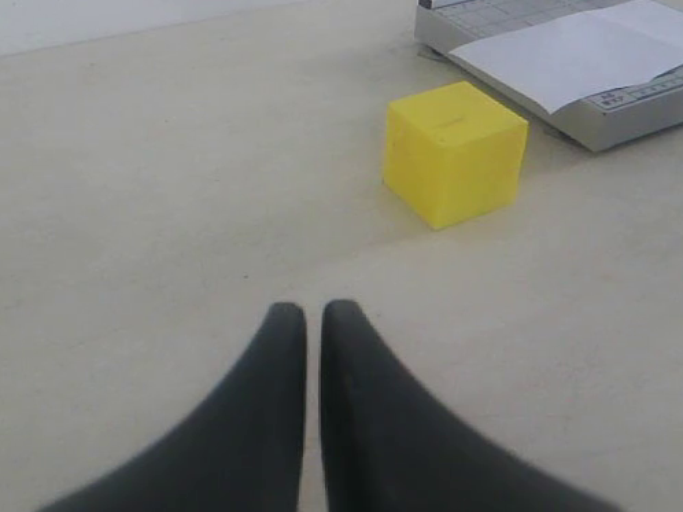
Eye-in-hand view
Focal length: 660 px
Prompt: width check, the yellow cube at column 454, row 154 vs 4 centimeters: is it wider
Response: Yes

Prompt: Tell me the distance between the camera and the yellow cube at column 454, row 154. (Unit: centimeters) Tell me briefly.
Response: About 37.1 centimeters.

